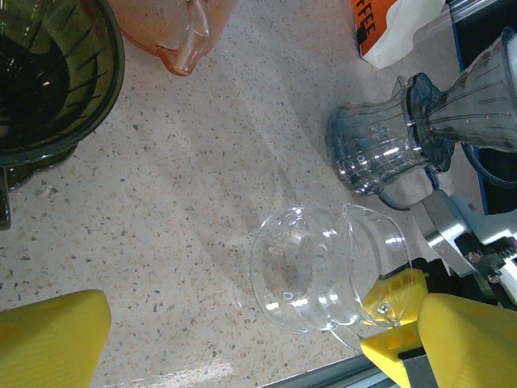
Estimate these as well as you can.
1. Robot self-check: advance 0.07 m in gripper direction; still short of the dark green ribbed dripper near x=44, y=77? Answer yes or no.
yes
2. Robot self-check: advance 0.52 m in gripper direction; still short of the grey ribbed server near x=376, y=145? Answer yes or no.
no
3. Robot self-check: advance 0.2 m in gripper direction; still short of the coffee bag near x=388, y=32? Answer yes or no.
yes
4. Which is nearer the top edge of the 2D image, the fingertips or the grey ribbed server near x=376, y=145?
the grey ribbed server near x=376, y=145
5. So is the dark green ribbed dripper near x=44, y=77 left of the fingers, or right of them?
left
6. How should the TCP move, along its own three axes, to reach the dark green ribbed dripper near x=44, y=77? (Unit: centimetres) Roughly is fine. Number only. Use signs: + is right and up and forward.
(-11, 5, 10)
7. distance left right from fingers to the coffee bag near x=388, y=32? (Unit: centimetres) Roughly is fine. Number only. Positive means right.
16
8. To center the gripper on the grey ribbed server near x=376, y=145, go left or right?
right
